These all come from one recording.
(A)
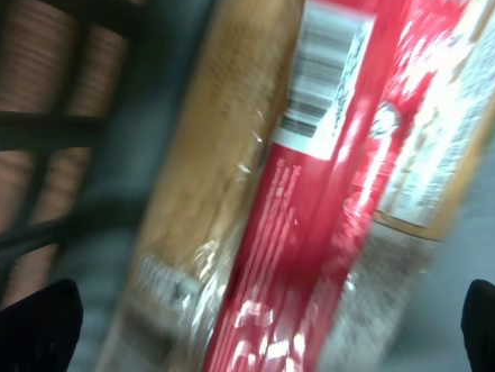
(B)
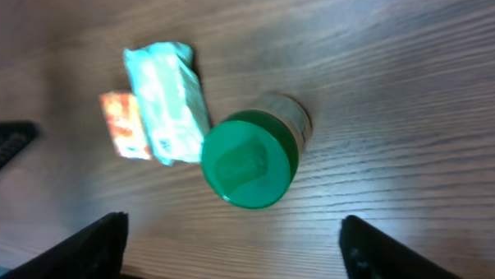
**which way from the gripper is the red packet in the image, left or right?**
left

